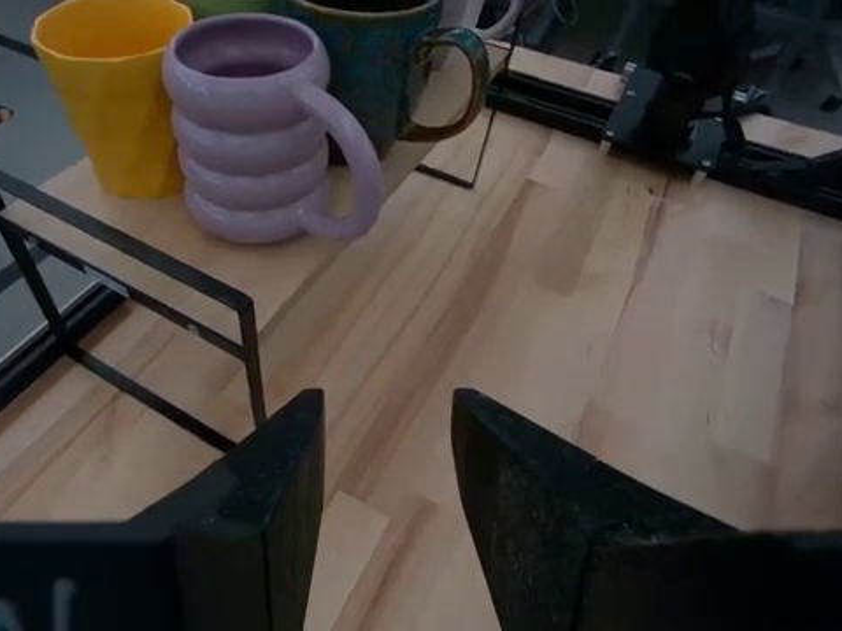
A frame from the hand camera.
Operator: Compute the lateral displacement of the handle at (332,226) from the center of the fingertips. (Unit: cm) Roughly is fine.
Robot: left: 2 cm
Operator: If we only count the gripper's forward direction, how far is the ribbed lilac mug at (246,63) from the fingertips, in cm? Roughly is fine.
Robot: 24 cm
Operator: Can you confirm the ribbed lilac mug at (246,63) lies to the right of the end effector?
Robot: no
Operator: how far in front of the tool tip is the dark mug at (383,35), along the approach
(Unit: cm) Roughly is fine.
Robot: 25 cm
Operator: Up or down from the gripper's aim in the wrist cam: how far to the dark mug at (383,35), in cm? Roughly is fine.
Robot: up: 10 cm
Operator: How far above or below the gripper's pointing line does the ribbed lilac mug at (246,63) sit in the in-hand camera, in cm? Roughly is fine.
Robot: up: 8 cm
Operator: How far forward of the tool tip is the handle at (332,226), along the tool axis, in cm? Roughly is fine.
Robot: 22 cm
